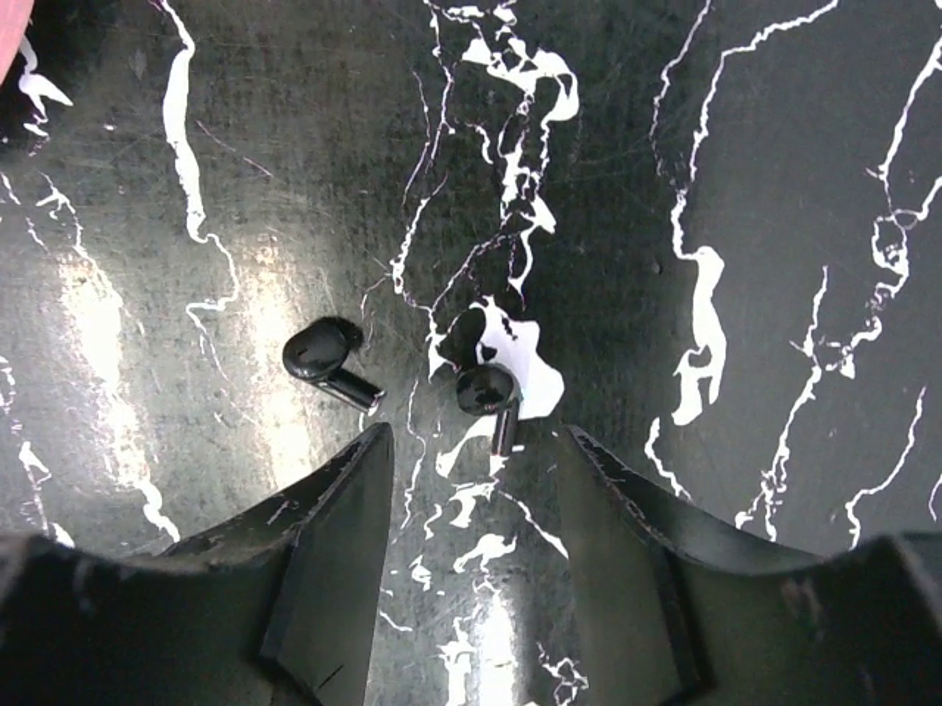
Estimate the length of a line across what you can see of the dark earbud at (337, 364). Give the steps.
Physical span ~ 2.1 cm
Endpoints: (324, 390), (356, 327)
Apparent span = sqrt((356 - 324)**2 + (390 - 327)**2) = 71 px
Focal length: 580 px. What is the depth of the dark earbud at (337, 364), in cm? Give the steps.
Distance = focal length * physical span / apparent span = 580 * 2.1 / 71 = 17.2 cm
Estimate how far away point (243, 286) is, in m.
0.17
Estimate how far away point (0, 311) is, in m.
0.17
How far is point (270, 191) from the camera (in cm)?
15.6
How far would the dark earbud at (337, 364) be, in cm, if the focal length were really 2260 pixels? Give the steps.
Distance = focal length * physical span / apparent span = 2260 * 2.1 / 71 = 66.8 cm
